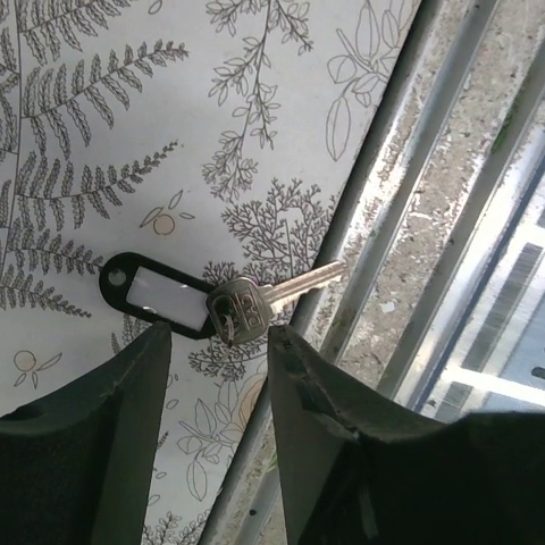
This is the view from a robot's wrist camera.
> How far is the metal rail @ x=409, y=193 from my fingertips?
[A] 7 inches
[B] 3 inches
B
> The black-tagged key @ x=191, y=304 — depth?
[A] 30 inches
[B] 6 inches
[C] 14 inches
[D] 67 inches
B
